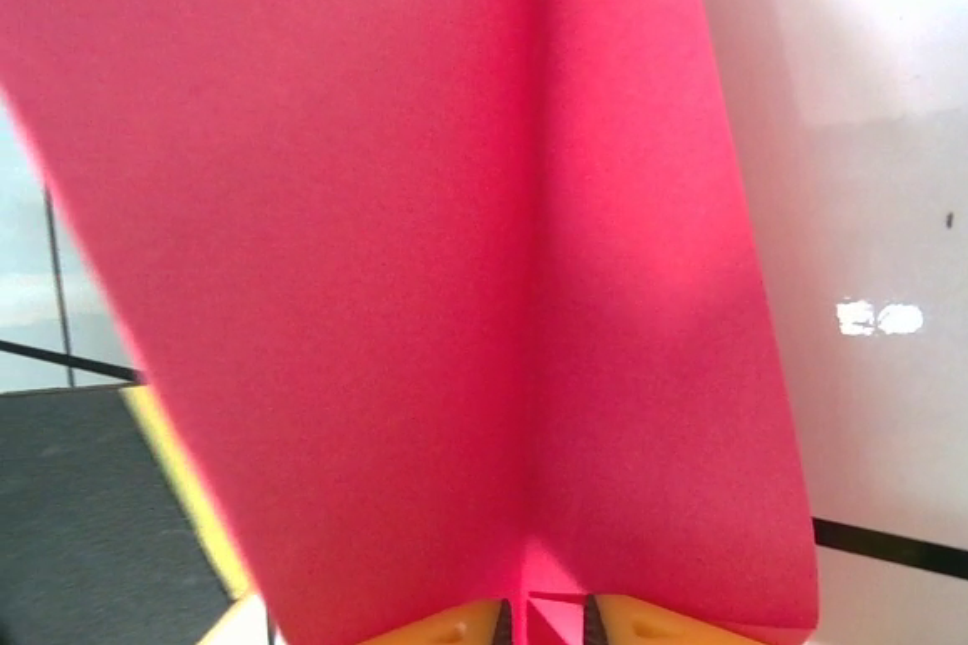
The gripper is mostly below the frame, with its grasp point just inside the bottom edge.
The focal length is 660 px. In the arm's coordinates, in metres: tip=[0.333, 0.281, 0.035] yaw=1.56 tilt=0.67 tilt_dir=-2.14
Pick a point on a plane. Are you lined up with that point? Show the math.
Plane: at (420, 281)
Where the gripper would land if it went straight down: (587, 602)
Gap right in the picture ≈ -0.013 m
Gap up in the picture ≈ 0.049 m
Picture right, in the arm's axes = (cos(yaw), sin(yaw)) = (cos(1.56), sin(1.56)) = (0.011, 1.000)
Picture up, in the arm's axes = (-sin(yaw), cos(yaw)) = (-1.000, 0.011)
Move = gap right · picture right + gap up · picture up = -0.013 · (0.011, 1.000) + 0.049 · (-1.000, 0.011) = (-0.049, -0.012) m
New position = tip + move = (0.333, 0.281) + (-0.049, -0.012) = (0.284, 0.269) m
Distance to move = √((-0.049)² + (-0.012)²) = 0.050 m
Lined up (within 0.02 m)? 0.050 ≥ 0.02, so no
